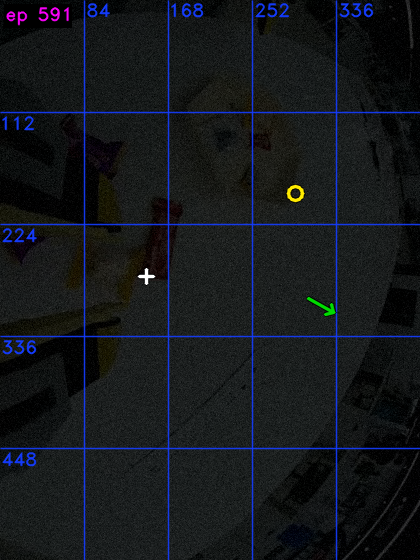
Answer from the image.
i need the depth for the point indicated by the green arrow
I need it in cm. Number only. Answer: 52.5
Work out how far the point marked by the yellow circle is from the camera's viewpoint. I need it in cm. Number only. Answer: 38.3
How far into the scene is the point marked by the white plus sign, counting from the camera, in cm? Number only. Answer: 22.4
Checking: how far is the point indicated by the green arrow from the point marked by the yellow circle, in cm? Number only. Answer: 31.9
